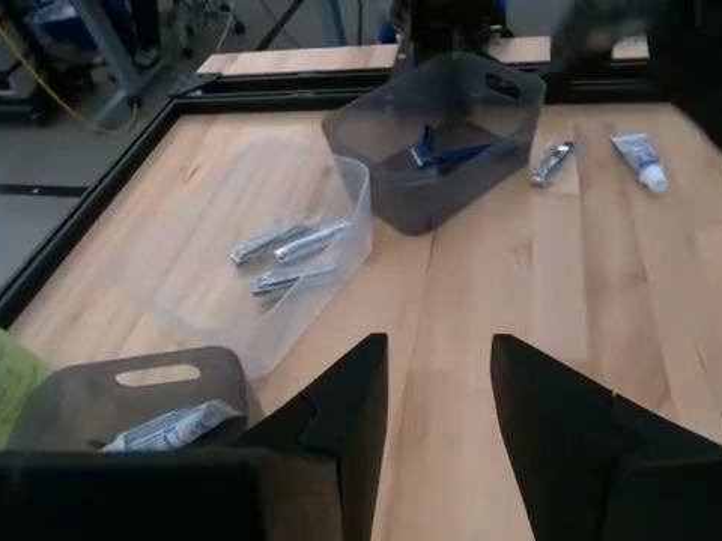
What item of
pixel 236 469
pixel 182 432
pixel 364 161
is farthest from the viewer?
pixel 364 161

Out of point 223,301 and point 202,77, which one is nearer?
point 223,301

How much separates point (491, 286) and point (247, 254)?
228 millimetres

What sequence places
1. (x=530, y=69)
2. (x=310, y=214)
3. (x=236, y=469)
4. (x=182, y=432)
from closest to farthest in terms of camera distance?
(x=236, y=469) → (x=182, y=432) → (x=310, y=214) → (x=530, y=69)

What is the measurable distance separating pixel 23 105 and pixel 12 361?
9.365 ft

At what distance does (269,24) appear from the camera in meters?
3.006

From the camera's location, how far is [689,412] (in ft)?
1.007

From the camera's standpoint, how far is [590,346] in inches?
13.92

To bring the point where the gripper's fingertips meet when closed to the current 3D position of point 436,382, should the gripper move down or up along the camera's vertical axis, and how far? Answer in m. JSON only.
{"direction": "down", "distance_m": 0.063}

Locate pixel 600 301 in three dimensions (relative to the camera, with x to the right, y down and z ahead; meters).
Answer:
(0.194, 0.025, 0.378)

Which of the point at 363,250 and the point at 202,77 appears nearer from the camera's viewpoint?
the point at 363,250

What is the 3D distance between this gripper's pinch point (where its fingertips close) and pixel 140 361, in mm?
270

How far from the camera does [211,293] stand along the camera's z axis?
0.463 meters

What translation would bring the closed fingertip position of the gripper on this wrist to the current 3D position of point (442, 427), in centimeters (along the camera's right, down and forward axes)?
(3.9, 8.9, 22.5)

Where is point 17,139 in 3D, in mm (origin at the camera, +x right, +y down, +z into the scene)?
(-1788, -688, 2671)

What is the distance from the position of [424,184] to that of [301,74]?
0.376m

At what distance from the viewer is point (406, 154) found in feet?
1.813

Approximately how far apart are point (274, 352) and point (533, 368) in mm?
329

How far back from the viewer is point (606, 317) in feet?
1.203

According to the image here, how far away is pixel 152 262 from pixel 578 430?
506 mm

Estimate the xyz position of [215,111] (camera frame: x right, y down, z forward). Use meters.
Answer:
(-0.201, -0.222, 0.697)

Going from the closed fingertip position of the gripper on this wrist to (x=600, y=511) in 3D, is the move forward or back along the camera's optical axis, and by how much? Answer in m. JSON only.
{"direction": "back", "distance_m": 0.050}

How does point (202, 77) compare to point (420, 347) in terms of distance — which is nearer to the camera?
point (420, 347)

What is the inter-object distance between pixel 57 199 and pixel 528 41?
7.227ft

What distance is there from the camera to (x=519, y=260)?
421mm

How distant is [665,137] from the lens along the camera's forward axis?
49.8cm

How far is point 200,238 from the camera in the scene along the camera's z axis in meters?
0.521
